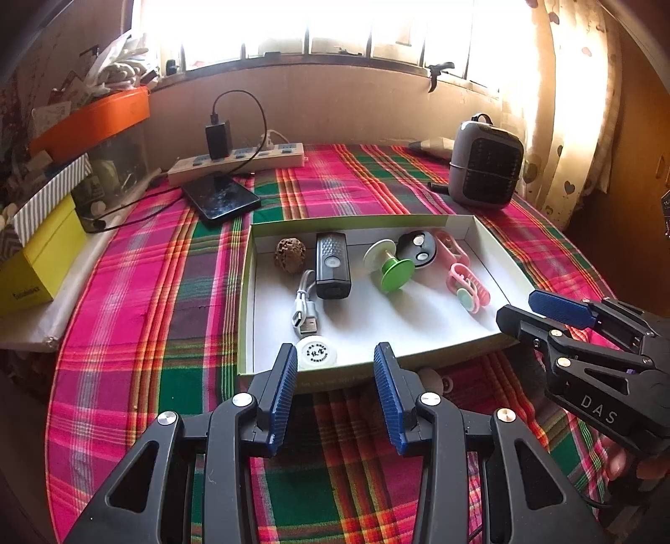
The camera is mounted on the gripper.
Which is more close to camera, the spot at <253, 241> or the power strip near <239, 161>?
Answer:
The spot at <253, 241> is closer.
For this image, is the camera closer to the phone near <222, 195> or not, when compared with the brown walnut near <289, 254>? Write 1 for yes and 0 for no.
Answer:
0
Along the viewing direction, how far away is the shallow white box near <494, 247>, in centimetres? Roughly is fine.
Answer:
Estimated at 23 centimetres.
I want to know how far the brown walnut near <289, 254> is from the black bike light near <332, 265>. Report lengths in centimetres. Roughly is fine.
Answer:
Close to 4 centimetres.
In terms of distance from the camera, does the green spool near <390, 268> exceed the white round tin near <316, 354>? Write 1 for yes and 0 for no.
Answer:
1
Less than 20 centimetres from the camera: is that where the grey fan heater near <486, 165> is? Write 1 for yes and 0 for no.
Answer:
0
